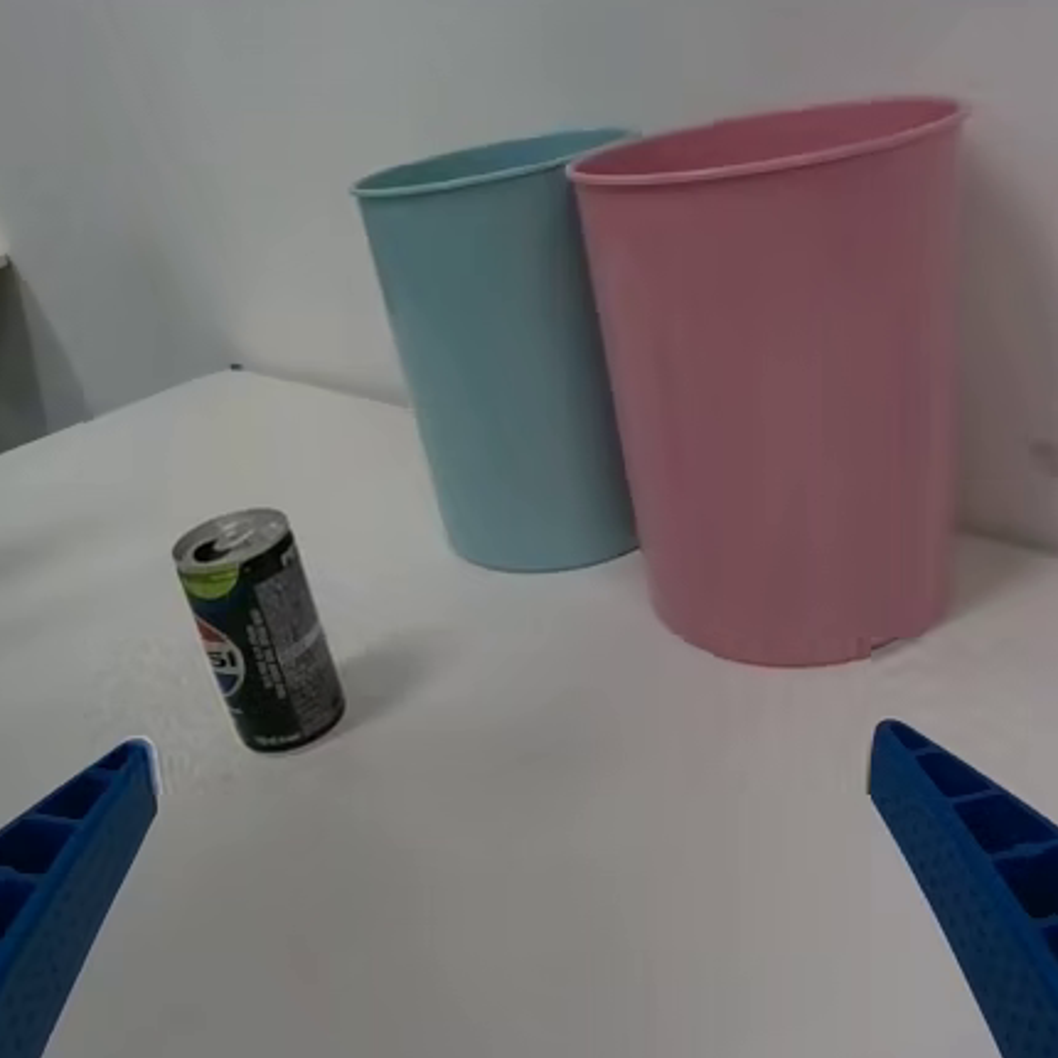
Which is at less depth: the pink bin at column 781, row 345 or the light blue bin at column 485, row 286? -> The pink bin sits closer.
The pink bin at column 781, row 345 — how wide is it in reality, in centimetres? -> Close to 14.4 centimetres.
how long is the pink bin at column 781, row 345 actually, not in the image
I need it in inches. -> I'd say 10.4 inches.
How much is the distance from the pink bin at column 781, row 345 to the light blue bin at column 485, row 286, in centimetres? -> Approximately 16.6 centimetres.
